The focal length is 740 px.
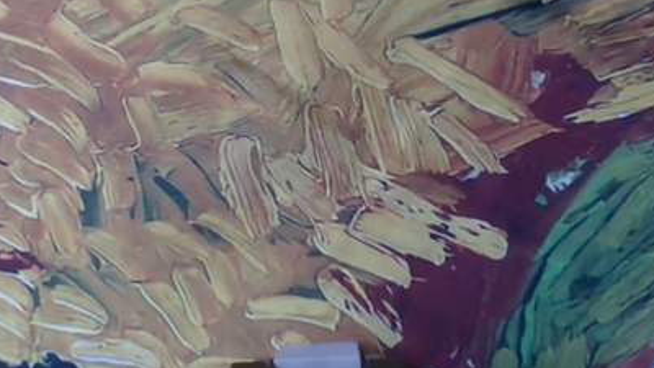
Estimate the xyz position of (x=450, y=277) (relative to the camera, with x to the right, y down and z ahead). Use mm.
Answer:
(47, 35, 281)

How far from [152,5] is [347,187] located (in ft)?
0.342

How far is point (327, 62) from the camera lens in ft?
0.936

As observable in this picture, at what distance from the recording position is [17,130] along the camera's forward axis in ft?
0.940

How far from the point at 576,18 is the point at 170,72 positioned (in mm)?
159

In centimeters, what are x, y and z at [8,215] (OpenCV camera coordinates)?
(-12.2, 1.2, 28.5)

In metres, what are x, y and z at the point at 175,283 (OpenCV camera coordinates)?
(-0.058, 0.038, 0.282)

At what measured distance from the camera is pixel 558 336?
0.279 meters

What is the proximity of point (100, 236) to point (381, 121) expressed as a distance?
116mm

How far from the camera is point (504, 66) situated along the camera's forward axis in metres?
0.286

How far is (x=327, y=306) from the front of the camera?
28.1cm

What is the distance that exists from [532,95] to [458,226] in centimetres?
5.8

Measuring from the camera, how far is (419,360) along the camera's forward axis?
28.0 centimetres

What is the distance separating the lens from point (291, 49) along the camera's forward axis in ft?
0.938

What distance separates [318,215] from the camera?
28.3cm

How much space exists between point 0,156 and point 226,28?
0.327ft

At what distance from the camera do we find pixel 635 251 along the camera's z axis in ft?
0.923

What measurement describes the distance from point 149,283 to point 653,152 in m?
0.199
